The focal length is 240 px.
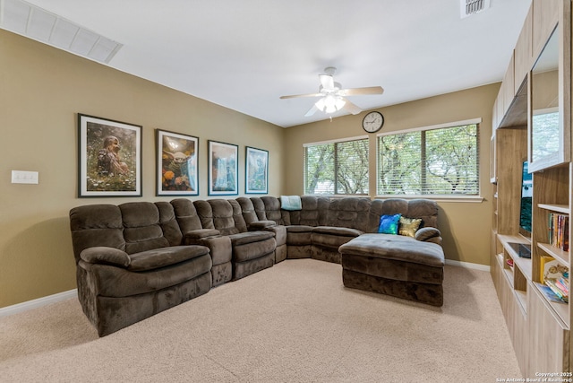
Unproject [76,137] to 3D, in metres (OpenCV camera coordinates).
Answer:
(-2.41, -0.62, 2.79)

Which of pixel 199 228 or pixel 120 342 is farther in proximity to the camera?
pixel 199 228

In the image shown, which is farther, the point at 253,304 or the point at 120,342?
the point at 253,304

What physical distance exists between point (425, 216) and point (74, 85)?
195 inches

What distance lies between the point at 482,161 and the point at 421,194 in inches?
37.9

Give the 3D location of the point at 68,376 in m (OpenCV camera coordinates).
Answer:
(-1.39, 1.18, 1.55)

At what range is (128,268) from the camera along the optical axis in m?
2.17

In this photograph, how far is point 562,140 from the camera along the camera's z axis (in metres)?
1.05

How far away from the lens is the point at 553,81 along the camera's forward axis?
1196 mm

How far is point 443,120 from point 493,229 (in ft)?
5.94

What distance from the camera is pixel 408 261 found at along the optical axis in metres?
2.56

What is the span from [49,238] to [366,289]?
3532mm

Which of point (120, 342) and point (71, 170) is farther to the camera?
point (71, 170)

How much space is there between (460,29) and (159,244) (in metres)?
3.95

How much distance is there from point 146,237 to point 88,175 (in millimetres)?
989

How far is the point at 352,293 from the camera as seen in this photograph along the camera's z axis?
2.78m

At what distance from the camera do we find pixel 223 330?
2057mm

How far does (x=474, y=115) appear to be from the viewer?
3.70 meters

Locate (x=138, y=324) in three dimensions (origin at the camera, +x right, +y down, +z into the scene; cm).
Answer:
(-132, 118, 216)

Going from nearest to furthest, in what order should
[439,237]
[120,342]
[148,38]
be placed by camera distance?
[120,342] < [148,38] < [439,237]

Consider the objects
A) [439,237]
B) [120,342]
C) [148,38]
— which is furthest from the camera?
[439,237]

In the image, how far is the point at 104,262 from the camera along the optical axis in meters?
2.06

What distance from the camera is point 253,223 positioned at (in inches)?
160
